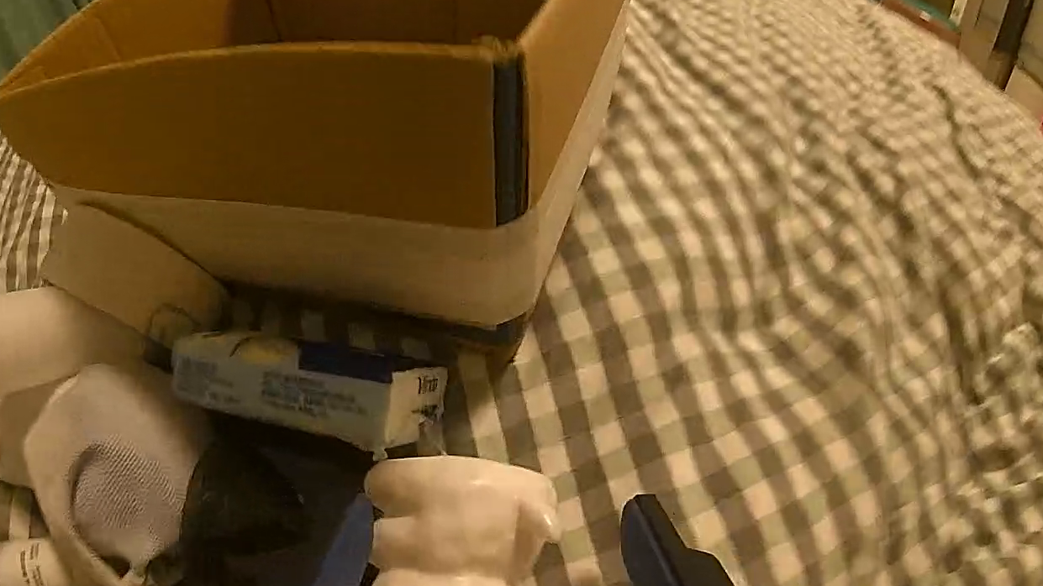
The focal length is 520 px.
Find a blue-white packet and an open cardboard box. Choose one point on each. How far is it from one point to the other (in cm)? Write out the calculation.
Blue-white packet: at (313, 390), depth: about 12.4 cm
Open cardboard box: at (297, 131), depth: about 9.4 cm
Difference in the image plane: about 5.5 cm
Depth difference = 12.4 - 9.4 = 3.0 cm
Total distance = sqrt(difference in the image plane^2 + depth difference^2) = sqrt(5.5^2 + 3.0^2) = 6.3 cm
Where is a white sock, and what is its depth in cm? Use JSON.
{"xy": [111, 474], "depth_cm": 10.6}
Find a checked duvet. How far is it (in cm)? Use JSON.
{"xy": [834, 272], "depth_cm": 18.5}
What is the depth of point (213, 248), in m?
0.145
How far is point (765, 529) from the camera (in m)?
0.130
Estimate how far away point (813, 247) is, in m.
0.196
